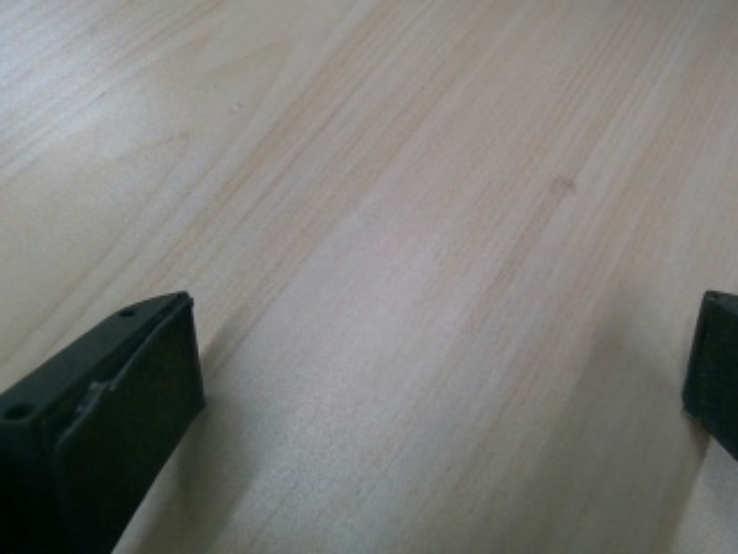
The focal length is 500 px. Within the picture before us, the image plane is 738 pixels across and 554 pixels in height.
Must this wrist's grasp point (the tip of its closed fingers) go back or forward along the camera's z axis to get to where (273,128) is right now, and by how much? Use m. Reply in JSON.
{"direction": "forward", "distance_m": 0.018}

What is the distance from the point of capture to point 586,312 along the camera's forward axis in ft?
0.342

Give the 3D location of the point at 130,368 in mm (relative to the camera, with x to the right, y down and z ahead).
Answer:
(-32, 12, 67)

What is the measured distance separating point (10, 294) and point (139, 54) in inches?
3.00

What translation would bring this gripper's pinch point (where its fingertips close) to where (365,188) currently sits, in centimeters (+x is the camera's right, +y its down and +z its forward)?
(-1.6, -2.8, 0.8)

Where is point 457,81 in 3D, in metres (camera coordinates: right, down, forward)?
(0.025, -0.054, 0.136)

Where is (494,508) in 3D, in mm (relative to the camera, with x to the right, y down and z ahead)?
(23, 41, 88)

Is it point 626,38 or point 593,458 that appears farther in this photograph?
point 626,38

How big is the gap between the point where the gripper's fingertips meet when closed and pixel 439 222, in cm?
1.9

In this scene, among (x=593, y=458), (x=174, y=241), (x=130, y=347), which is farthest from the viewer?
(x=174, y=241)

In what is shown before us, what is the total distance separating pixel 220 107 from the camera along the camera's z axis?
0.134 metres

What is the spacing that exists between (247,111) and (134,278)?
0.172ft

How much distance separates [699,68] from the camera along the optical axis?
0.136 meters

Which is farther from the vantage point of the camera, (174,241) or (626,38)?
(626,38)

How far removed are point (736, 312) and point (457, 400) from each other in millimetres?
49

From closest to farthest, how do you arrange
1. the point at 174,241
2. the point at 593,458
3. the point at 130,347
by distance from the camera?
the point at 130,347, the point at 593,458, the point at 174,241

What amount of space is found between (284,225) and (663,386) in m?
0.087

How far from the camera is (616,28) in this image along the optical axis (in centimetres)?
14.5

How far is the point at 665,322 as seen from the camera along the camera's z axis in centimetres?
10.2

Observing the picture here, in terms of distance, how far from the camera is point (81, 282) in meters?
0.111

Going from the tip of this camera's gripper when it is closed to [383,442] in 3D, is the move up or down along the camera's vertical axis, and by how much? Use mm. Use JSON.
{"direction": "down", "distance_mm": 25}

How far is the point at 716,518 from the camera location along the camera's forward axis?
8.6 centimetres

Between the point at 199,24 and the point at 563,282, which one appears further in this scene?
the point at 199,24

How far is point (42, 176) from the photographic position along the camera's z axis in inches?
4.91

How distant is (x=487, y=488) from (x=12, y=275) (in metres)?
0.110

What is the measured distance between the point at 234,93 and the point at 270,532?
0.353 ft

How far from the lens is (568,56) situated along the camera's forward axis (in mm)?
140
